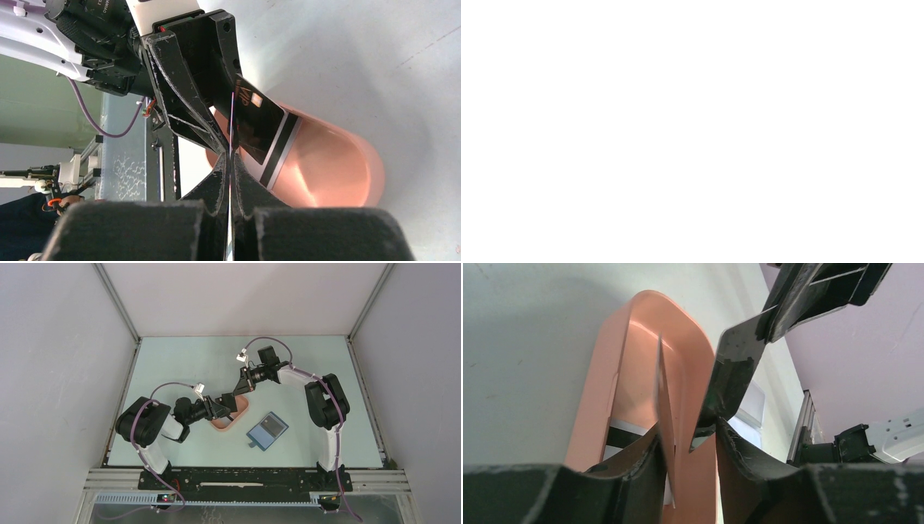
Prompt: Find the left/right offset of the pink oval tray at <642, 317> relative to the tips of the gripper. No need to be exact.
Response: left 42mm

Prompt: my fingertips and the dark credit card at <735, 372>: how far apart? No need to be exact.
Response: about 47mm

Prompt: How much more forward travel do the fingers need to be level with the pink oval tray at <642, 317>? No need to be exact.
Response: about 94mm

